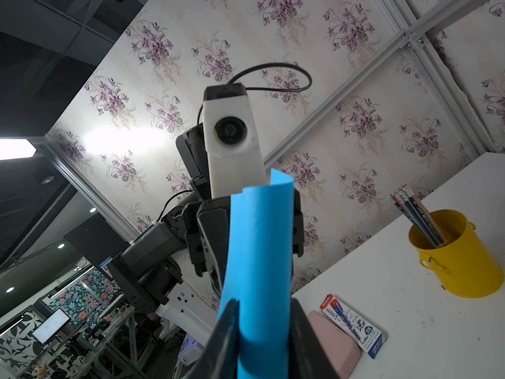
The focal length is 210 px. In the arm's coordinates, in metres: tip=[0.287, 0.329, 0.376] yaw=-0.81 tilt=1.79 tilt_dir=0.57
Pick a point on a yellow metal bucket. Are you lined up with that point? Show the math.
Yellow metal bucket: at (455, 259)
Where the gripper would land, going straight down: (260, 309)
Error right in the picture ≈ 0.180 m
Error up in the picture ≈ 0.243 m
Picture right, in the arm's axes = (cos(yaw), sin(yaw)) = (cos(-0.81), sin(-0.81)) = (0.689, -0.724)
Picture up, in the arm's axes = (-sin(yaw), cos(yaw)) = (0.724, 0.689)
Move = error right * picture right + error up * picture up = 0.180 * (0.689, -0.724) + 0.243 * (0.724, 0.689) = (0.300, 0.037) m
Goal = tip + move = (0.287, 0.329) + (0.300, 0.037) = (0.587, 0.366) m
Length of the move = sqrt(0.300^2 + 0.037^2) = 0.302 m
Lined up (within 0.02 m)? 0.302 >= 0.02, so no
